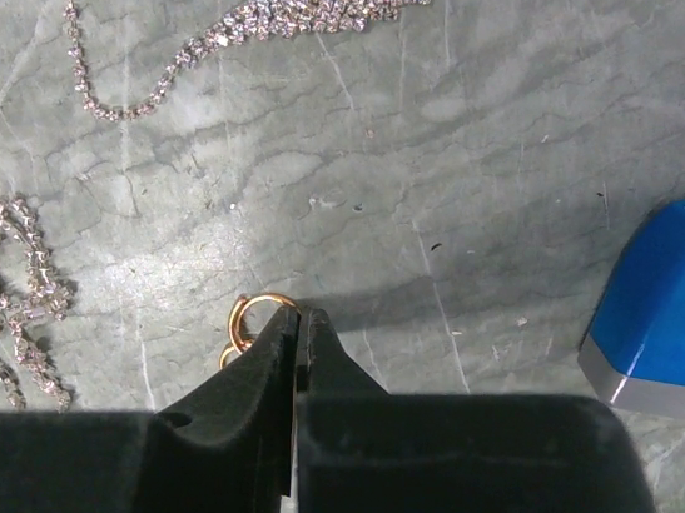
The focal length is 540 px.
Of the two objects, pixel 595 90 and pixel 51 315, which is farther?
pixel 51 315

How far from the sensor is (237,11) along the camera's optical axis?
0.382 ft

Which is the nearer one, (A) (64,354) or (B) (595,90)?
(B) (595,90)

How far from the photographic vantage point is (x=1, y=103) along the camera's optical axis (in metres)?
0.13

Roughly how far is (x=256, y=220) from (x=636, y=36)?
96 mm

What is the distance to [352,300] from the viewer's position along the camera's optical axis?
15.0 centimetres

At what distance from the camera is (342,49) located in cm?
12.0

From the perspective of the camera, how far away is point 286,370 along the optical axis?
0.330 feet

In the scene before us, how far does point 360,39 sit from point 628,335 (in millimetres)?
94

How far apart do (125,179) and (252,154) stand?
3.3cm

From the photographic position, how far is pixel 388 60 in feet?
0.40

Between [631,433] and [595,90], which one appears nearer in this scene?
[595,90]

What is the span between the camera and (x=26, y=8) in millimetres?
117

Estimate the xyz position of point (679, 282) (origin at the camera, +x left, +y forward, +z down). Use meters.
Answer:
(-0.075, 0.123, 0.006)

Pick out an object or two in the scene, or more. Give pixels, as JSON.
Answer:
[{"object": "sparkly chain", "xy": [309, 6]}, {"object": "small gold ring", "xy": [254, 320]}]

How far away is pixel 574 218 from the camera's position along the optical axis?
0.14 meters

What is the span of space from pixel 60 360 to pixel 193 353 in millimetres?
41

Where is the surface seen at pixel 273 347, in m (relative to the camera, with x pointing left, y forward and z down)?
(0.014, 0.109, 0.018)
